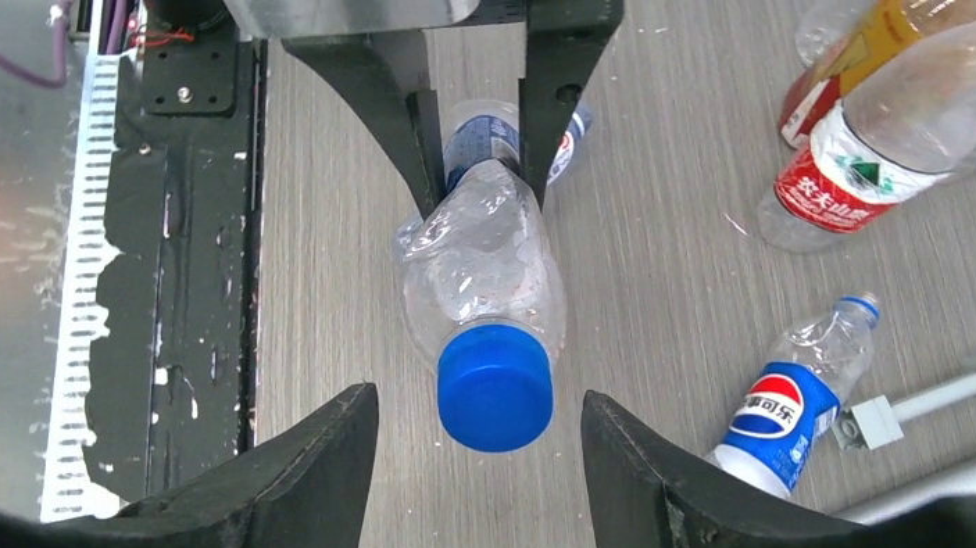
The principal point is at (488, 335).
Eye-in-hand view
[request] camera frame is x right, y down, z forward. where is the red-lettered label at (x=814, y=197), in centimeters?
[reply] (22.7, -9.6, 41.4)
